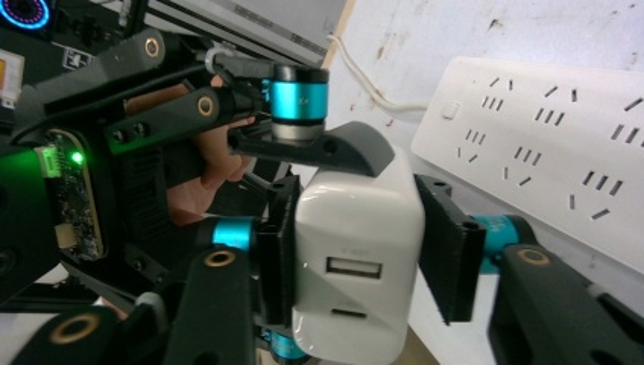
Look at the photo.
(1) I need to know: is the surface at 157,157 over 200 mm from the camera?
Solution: no
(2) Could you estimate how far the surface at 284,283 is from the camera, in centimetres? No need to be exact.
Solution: 10 cm
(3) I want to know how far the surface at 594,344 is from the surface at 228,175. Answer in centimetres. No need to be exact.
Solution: 15 cm
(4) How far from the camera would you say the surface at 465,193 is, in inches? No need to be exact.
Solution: 10 in
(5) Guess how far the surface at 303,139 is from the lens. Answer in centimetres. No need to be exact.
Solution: 7 cm
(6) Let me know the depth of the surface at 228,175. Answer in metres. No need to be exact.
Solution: 0.17 m
